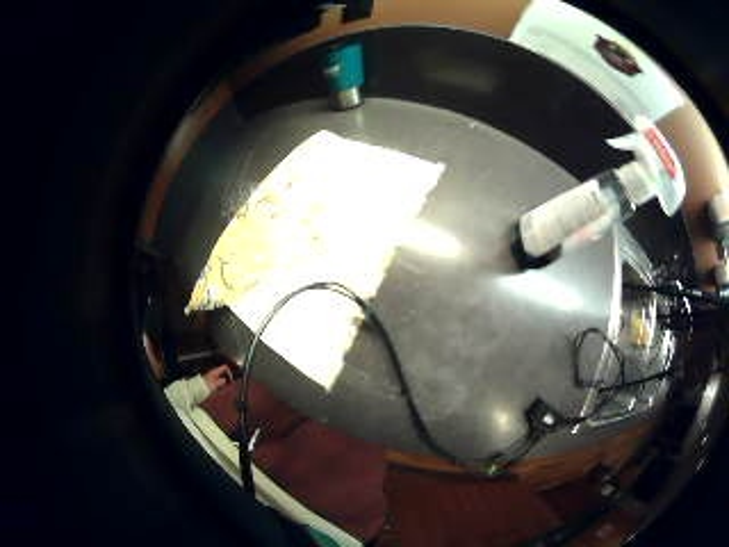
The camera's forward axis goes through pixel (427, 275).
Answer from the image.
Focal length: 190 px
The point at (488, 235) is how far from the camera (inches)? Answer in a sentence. Along the camera's viewing axis, the point at (488, 235) is 10.4 in out.
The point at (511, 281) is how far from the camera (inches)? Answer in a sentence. Along the camera's viewing axis, the point at (511, 281) is 10.0 in out.
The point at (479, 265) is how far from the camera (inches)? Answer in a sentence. Along the camera's viewing axis, the point at (479, 265) is 10.0 in out.
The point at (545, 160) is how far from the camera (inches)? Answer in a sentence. Along the camera's viewing axis, the point at (545, 160) is 12.3 in out.
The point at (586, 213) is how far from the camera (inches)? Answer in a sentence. Along the camera's viewing axis, the point at (586, 213) is 5.6 in out.
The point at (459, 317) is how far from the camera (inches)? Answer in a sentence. Along the camera's viewing axis, the point at (459, 317) is 9.3 in out.
